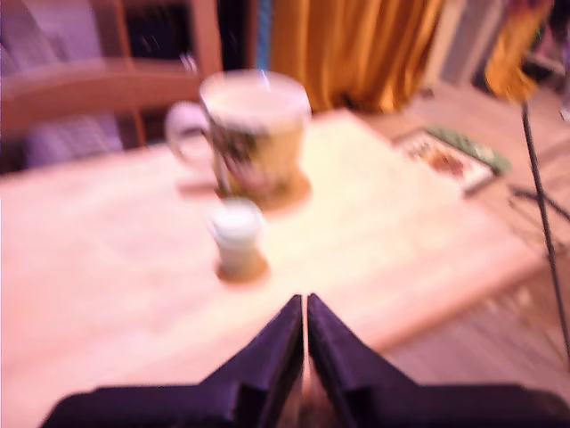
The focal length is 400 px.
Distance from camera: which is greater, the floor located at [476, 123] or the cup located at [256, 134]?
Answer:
the floor
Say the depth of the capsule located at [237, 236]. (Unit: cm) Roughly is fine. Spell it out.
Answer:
twenty-five centimetres
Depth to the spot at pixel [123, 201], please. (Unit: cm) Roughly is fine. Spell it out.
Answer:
thirty-three centimetres
